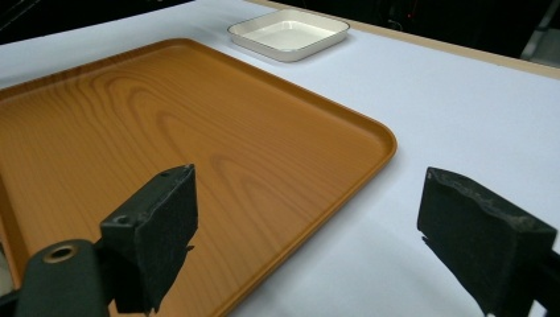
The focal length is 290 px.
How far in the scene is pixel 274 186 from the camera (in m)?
0.220

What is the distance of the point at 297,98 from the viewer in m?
0.309

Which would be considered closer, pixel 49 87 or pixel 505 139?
pixel 505 139

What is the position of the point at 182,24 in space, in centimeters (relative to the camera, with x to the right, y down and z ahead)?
(-17.6, -24.3, 51.9)

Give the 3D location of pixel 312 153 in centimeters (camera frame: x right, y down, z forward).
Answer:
(2.8, -0.4, 24.6)

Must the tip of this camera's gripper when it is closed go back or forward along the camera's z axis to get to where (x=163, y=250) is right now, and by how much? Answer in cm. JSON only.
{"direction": "back", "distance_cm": 3.7}

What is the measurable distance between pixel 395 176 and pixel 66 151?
0.290 meters

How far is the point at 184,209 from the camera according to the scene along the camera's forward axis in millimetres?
87

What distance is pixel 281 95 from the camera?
1.042ft

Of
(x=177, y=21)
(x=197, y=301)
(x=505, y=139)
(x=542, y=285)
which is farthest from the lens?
(x=177, y=21)

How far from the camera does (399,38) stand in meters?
0.445

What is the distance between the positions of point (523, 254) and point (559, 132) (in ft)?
0.941

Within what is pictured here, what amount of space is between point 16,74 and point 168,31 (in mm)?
227

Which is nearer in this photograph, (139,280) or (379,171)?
(139,280)

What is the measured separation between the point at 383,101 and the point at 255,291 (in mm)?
237

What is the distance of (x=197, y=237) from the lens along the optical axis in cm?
19.1

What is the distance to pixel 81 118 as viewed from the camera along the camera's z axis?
0.300 m

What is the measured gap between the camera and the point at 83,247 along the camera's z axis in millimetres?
64

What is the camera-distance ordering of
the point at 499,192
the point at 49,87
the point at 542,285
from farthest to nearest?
1. the point at 49,87
2. the point at 499,192
3. the point at 542,285

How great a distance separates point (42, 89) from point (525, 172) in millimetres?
510

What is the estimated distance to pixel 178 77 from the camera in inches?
14.12

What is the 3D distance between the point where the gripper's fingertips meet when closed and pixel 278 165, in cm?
12.5

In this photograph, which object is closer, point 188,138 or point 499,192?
point 499,192

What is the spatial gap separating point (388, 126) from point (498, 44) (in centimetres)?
136.9

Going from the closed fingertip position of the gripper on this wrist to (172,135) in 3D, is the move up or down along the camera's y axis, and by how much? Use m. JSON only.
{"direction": "up", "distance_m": 0.028}

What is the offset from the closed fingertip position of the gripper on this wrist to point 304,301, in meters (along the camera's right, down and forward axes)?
(0.005, 0.076, 0.052)

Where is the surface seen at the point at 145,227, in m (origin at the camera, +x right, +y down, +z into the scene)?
(-0.031, 0.016, 0.066)
